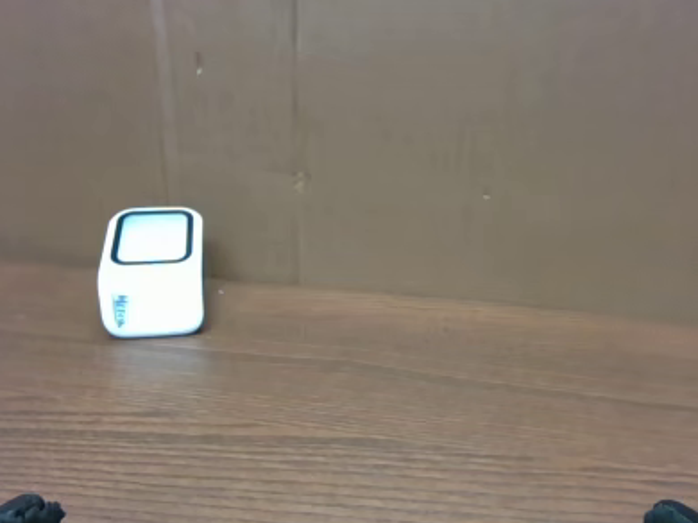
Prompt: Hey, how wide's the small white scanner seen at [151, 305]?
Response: 3.5 inches

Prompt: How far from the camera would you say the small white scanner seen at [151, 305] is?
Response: 20.3 inches

